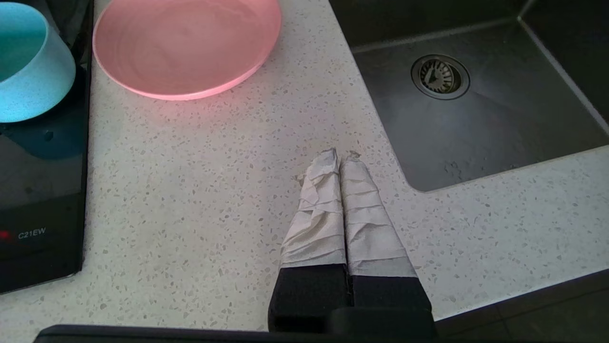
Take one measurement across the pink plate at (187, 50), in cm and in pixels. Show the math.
Real size ≈ 18.7 cm
Edge pixels: (93, 50), (271, 50)
Size in the image = 271 - 93 = 178 px
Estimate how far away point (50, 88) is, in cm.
30.5
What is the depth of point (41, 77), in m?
0.292
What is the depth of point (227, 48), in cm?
35.8
